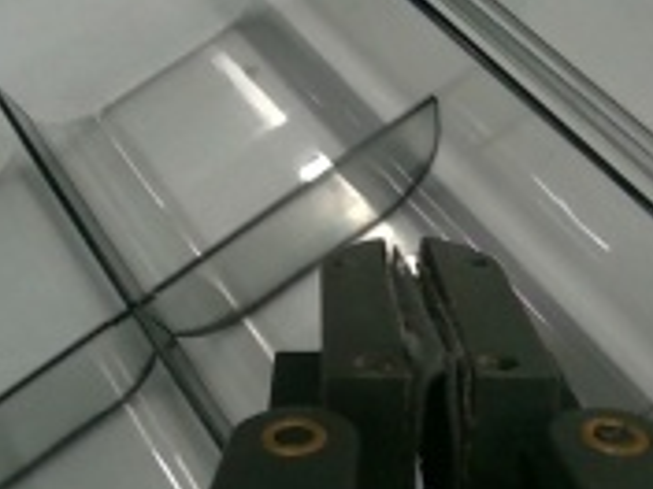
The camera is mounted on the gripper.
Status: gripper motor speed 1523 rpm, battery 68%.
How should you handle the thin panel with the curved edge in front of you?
Grip it gently and avoid bending it, as it could crack.
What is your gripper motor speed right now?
My gripper motor speed is 1523 rpm.
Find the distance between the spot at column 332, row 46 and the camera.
Approximately 0.171 m.
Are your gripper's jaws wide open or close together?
Close together.
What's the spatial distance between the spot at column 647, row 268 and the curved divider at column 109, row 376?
Approximately 0.095 m.
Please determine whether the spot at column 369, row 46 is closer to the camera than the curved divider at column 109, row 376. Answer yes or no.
no
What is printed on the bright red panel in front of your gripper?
The panel is clear, not red.
